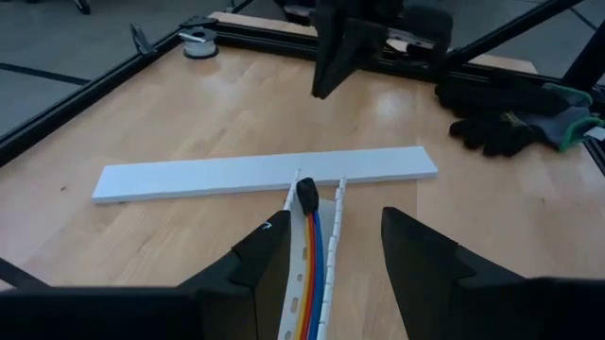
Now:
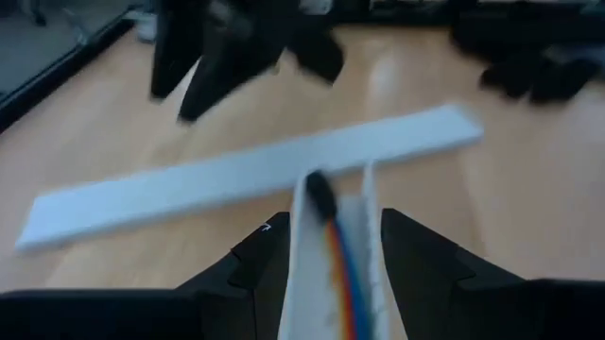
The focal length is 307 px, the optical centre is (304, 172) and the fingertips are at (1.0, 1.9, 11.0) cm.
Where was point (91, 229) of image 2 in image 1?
[141, 196]
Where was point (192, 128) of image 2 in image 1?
[224, 131]
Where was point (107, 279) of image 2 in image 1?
[149, 232]
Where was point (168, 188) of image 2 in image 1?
[199, 174]
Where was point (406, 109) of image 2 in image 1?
[387, 143]
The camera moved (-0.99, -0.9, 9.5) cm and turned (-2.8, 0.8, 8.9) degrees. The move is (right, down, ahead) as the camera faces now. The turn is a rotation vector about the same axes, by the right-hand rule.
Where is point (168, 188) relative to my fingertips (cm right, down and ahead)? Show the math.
In image 1: (199, 174)
Lens distortion: small
Without the rotation = (199, 174) rotated by (2.8, -0.8, -8.9) degrees = (195, 176)
Parallax in x = 195 − 168 = 27 px
Pixels from centre = 195 − 304 = -109 px
Depth = (focal length × move right − pixels from centre × move ahead) / parallax = (307 × (-0.99) − (-109) × 9.5) / 27 = (-303.93 − (-1035.5)) / 27 = 731.57 / 27 = 27.1 cm
Right of the camera = (x − centre x) × depth / focal length = (168 − 304) × 27.1 / 307 = -12.0 cm
Down from the camera = (y − centre y) × depth / focal length = (188 − 172) × 27.1 / 307 = 1.4 cm
From the fingertips = (right, down, depth) − fingertips = (-12.0, 1.4, 27.1) − (1.0, 1.9, 11.0) = (-13.0, -0.5, 16.1) cm
Between the fingers? no
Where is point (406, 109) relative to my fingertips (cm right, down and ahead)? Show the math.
In image 1: (387, 143)
Lens distortion: small
Without the rotation = (387, 143) rotated by (2.8, -0.8, -8.9) degrees = (376, 116)
Parallax in x = 376 − 406 = -30 px
Pixels from centre = 376 − 304 = 72 px
Depth = (focal length × move right − pixels from centre × move ahead) / parallax = (307 × (-0.99) − 72 × 9.5) / (-30) = (-303.93 − 684) / (-30) = -987.93 / (-30) = 32.9 cm
Right of the camera = (x − centre x) × depth / focal length = (406 − 304) × 32.9 / 307 = 10.9 cm
Down from the camera = (y − centre y) × depth / focal length = (109 − 172) × 32.9 / 307 = -6.8 cm
From the fingertips = (right, down, depth) − fingertips = (10.9, -6.8, 32.9) − (1.0, 1.9, 11.0) = (9.9, -8.7, 21.9) cm
Between the fingers? no
